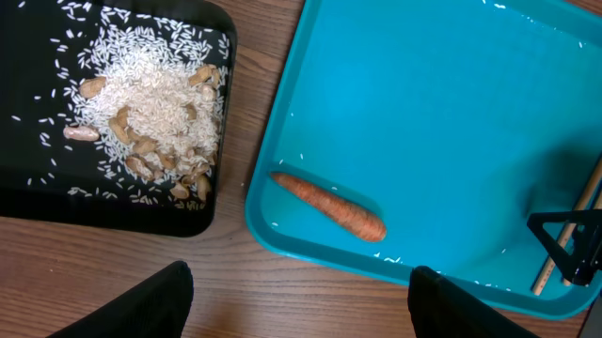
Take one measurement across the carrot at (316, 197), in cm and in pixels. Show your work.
True size ≈ 12.2 cm
Edge pixels: (272, 173), (384, 235)
Size in the image = √((384 − 272)² + (235 − 173)²) = 128 px
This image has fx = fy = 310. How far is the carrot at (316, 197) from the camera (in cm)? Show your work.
Distance from the camera = focal length × true size ÷ size in the image = 310 × 12.2 ÷ 128 = 29.5 cm
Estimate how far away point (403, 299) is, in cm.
34.1
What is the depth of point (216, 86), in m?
0.27
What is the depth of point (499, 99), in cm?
29.9
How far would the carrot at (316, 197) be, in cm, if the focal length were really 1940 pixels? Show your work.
Distance from the camera = focal length × true size ÷ size in the image = 1940 × 12.2 ÷ 128 = 184.9 cm
